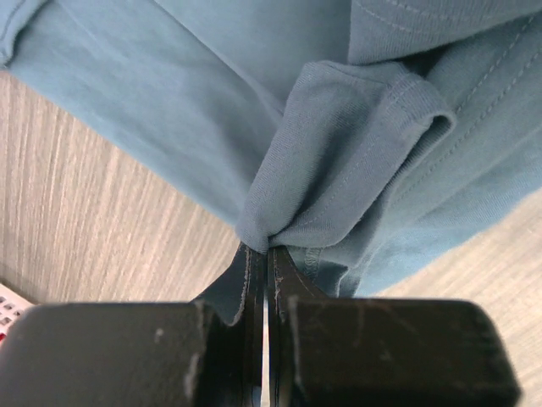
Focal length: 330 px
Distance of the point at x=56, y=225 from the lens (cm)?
approx. 27.1 cm
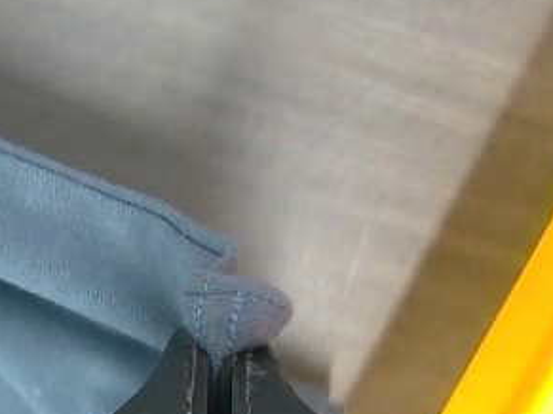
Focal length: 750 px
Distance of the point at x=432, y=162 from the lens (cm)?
approx. 21.9 cm
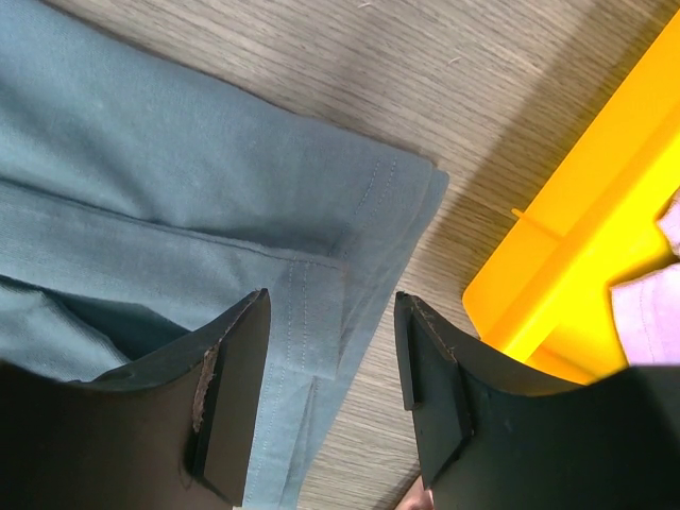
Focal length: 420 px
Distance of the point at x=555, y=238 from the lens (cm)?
approx. 14.5 cm
